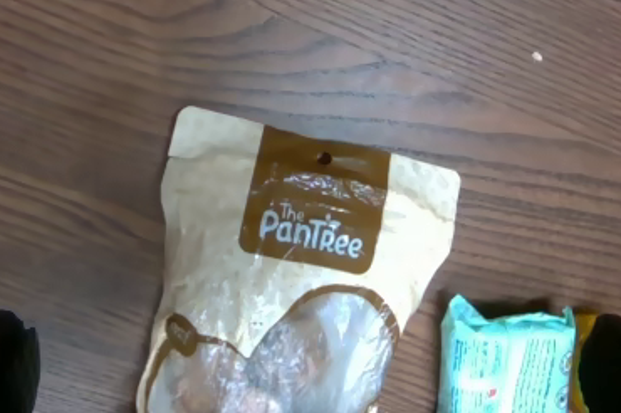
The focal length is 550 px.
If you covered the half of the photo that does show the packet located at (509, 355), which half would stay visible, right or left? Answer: left
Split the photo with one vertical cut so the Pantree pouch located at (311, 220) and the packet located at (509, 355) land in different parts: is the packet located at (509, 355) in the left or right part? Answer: right
